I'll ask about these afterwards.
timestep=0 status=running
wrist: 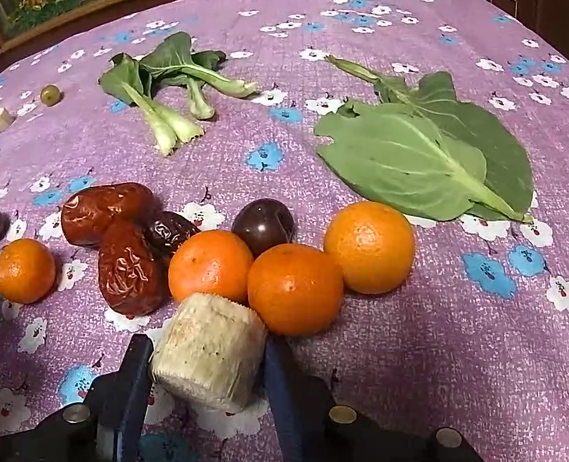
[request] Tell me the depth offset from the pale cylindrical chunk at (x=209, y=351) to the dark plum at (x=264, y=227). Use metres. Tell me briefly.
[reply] 0.044 meters, approximately.
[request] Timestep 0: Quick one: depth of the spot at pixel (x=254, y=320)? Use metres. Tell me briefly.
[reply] It's 0.111 meters away.
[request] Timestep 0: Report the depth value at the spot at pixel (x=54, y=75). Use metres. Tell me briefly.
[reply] That's 0.394 meters.
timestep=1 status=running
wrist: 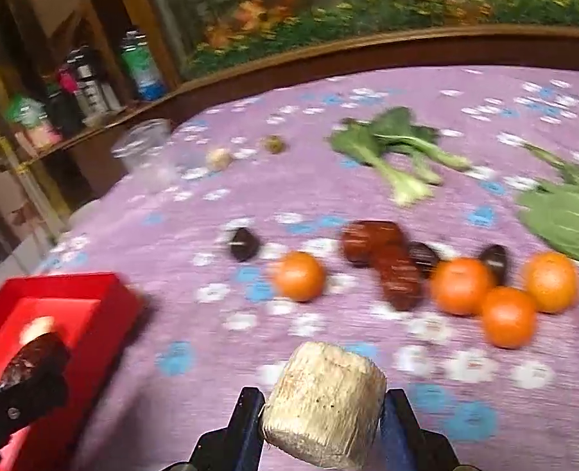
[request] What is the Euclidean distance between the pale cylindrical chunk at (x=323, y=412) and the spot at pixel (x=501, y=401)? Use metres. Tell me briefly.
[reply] I get 0.118 meters.
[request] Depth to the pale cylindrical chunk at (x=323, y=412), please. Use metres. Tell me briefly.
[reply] 0.095 meters or so.
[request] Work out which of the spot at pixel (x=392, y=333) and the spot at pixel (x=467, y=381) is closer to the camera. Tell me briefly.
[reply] The spot at pixel (x=467, y=381) is closest.
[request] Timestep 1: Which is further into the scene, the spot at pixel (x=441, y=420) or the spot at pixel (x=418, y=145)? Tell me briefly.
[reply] Looks like the spot at pixel (x=418, y=145).
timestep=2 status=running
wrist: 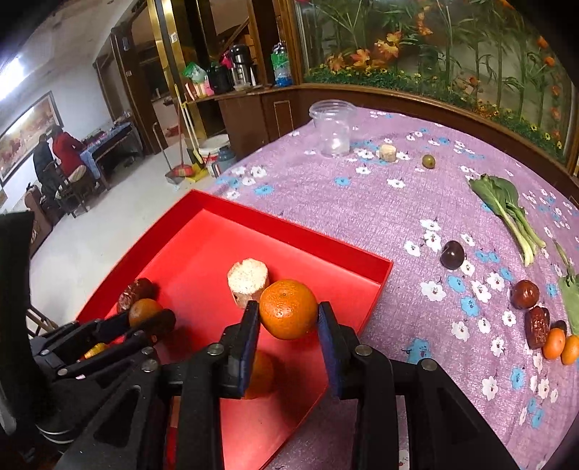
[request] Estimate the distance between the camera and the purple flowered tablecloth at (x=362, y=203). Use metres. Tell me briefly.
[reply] Roughly 0.258 meters.
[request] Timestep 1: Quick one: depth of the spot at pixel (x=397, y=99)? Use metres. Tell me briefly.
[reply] Depth: 0.540 meters.
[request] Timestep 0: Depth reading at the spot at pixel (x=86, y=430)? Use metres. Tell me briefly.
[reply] 0.064 meters, roughly.
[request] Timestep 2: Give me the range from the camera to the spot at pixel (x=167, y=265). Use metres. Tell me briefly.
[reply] Its depth is about 0.221 meters.
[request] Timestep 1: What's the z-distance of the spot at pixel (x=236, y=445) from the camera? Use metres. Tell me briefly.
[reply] Maybe 0.084 meters.
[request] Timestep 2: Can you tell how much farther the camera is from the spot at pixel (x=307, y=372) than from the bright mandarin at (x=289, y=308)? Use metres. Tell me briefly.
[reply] 0.031 meters.
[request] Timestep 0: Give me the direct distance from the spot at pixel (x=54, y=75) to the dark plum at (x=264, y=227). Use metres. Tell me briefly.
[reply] ~0.448 meters
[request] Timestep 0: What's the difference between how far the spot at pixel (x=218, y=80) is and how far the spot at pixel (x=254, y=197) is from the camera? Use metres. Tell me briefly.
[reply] Close to 0.078 meters.
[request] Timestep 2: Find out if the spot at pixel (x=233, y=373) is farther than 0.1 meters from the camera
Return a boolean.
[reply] False
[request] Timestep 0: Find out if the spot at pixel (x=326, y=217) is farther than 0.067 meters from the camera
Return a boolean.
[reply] True
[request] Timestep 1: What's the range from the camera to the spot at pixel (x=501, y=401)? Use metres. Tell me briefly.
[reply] Estimated at 0.158 meters.
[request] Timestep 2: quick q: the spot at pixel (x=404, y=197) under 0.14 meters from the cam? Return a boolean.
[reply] False
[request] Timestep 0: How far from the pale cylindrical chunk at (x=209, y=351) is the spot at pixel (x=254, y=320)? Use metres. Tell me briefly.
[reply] ~0.018 meters
